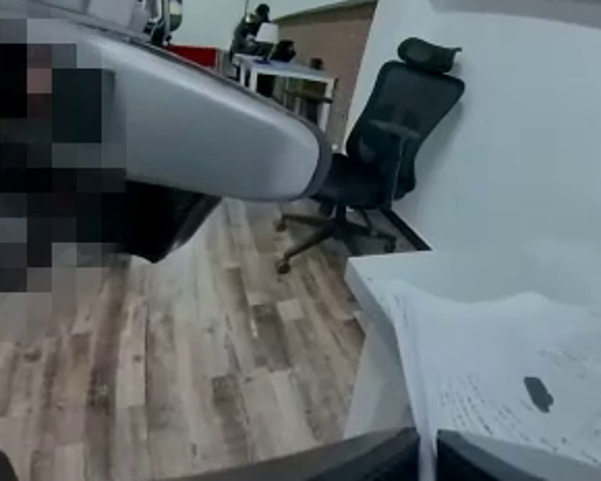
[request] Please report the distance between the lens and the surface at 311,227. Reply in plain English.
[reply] From where the picture was taken, the surface at 311,227 is about 1969 mm away.
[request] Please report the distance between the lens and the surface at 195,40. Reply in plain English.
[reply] From where the picture was taken, the surface at 195,40 is about 6155 mm away.
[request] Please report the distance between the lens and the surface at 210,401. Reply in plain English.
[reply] From where the picture was taken, the surface at 210,401 is about 977 mm away.
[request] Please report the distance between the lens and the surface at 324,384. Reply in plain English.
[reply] From where the picture was taken, the surface at 324,384 is about 1033 mm away.
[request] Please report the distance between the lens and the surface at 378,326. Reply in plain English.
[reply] From where the picture was taken, the surface at 378,326 is about 251 mm away.
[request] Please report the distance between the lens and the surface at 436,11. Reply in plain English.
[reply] From where the picture was taken, the surface at 436,11 is about 1572 mm away.
